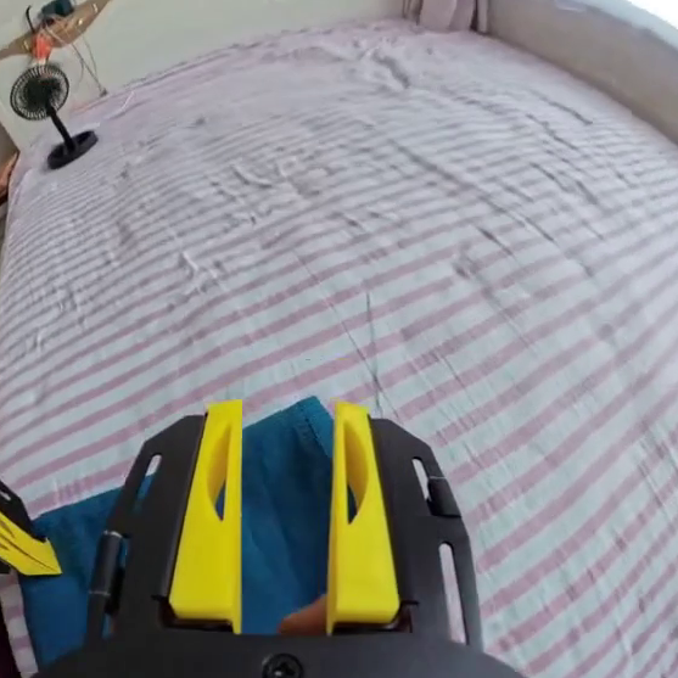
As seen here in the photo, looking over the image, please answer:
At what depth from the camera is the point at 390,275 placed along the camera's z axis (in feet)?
1.66

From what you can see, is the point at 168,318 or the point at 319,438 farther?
the point at 168,318

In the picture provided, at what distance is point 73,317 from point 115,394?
23.7 cm

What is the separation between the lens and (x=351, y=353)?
433 mm

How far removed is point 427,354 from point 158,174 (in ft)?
2.62

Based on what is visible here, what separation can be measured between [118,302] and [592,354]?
756mm

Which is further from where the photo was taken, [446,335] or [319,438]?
[446,335]

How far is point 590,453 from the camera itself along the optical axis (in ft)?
1.14

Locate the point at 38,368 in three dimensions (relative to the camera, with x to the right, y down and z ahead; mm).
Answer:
(-525, 26, 453)

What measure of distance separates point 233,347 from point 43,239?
2.411 feet

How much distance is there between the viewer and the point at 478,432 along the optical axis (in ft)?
1.21

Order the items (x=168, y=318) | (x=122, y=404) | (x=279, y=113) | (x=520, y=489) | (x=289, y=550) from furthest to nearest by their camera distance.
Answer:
1. (x=279, y=113)
2. (x=168, y=318)
3. (x=122, y=404)
4. (x=520, y=489)
5. (x=289, y=550)

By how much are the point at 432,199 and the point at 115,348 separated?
24.05 inches

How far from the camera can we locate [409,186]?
64.6 centimetres

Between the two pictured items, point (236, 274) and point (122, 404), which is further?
point (236, 274)

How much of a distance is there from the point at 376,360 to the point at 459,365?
10.4 cm

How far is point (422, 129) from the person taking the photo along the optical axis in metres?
0.80

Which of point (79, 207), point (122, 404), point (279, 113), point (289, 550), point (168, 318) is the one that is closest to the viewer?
point (289, 550)

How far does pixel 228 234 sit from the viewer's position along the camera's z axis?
23.51 inches

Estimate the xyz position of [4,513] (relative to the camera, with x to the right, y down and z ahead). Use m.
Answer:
(-0.332, 0.157, 0.200)

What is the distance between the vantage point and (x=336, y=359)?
427mm

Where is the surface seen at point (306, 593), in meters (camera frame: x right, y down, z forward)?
(-0.024, 0.231, 0.256)

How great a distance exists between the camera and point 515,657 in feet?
0.74
